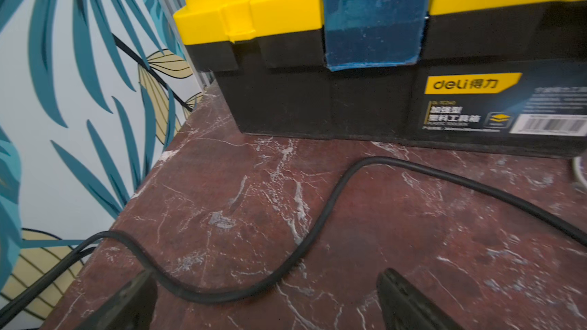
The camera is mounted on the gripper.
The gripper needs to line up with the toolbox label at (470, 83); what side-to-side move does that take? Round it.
right: 6 in
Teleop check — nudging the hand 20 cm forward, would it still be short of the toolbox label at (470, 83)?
no
